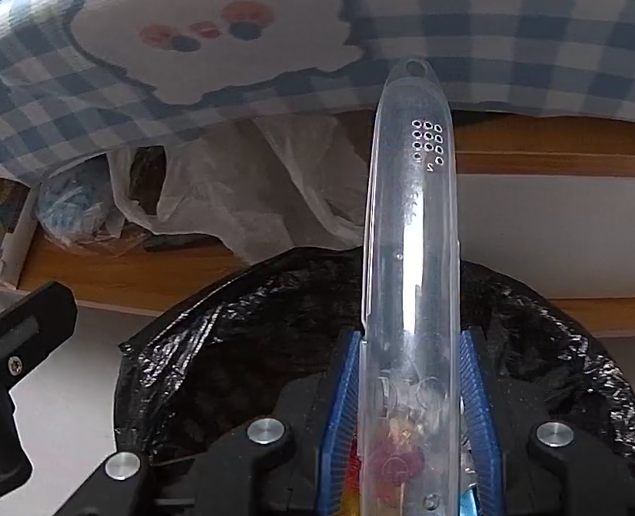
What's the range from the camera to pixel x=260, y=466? The distance between the lens and pixel x=260, y=466 is 0.074 meters.
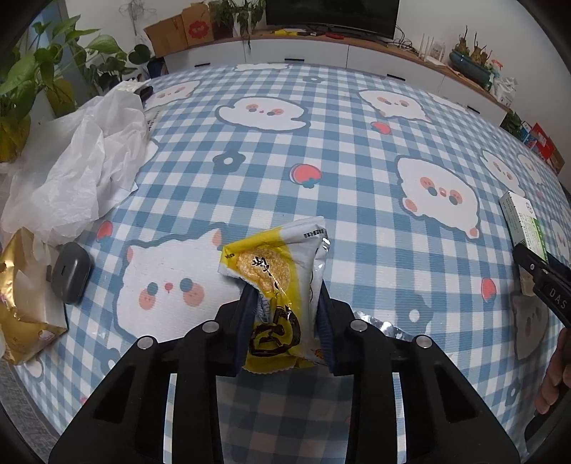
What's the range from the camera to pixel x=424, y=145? The distance between the lens and pixel x=424, y=145 is 0.192 meters.
